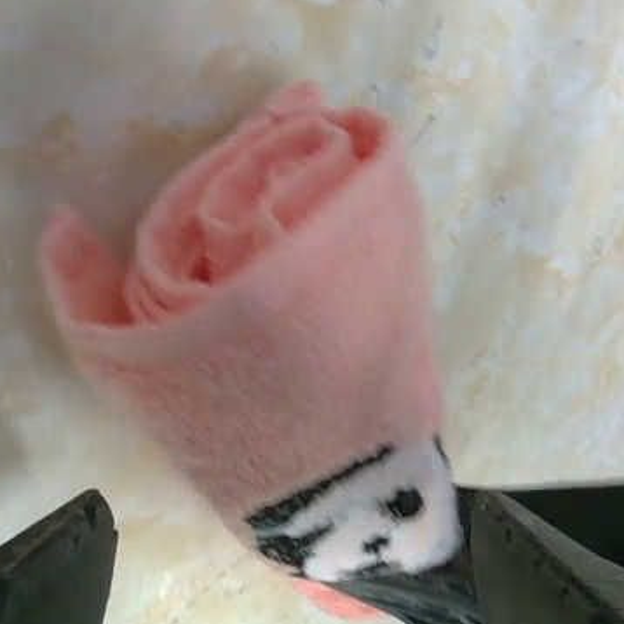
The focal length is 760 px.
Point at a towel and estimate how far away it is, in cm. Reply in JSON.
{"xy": [250, 335], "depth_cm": 12.2}
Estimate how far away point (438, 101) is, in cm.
20.6
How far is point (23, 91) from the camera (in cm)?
12.8
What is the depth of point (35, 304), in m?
0.145
